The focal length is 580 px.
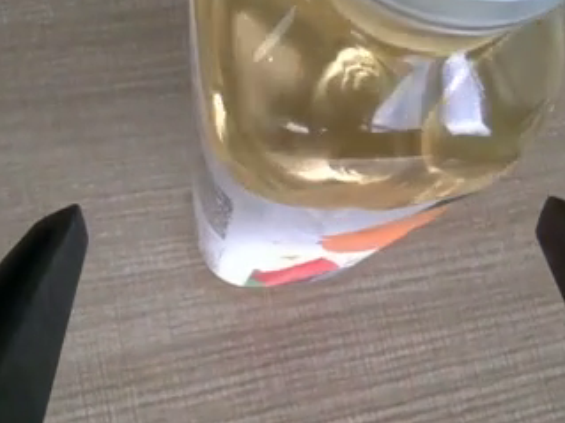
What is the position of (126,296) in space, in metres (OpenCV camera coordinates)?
(-0.058, 0.031, 0.208)

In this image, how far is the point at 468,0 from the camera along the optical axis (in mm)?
71

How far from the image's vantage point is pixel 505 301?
0.769ft

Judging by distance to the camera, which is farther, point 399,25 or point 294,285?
point 294,285

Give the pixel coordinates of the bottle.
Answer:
[363,112]

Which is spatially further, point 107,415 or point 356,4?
point 107,415

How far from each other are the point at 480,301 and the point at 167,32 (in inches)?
6.68

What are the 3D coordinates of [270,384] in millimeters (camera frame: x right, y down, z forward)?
(-5, 64, 208)

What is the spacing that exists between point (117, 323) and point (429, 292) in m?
0.12

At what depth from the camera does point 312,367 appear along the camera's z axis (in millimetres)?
213

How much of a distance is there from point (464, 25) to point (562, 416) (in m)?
0.20

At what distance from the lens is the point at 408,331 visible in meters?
0.22

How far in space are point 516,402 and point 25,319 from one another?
0.649ft

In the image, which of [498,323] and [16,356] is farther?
[498,323]

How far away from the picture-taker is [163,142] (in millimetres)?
228

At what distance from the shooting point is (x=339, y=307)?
8.73 inches

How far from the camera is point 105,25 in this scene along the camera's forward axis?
23.6cm

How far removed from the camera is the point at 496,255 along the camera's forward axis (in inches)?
9.44
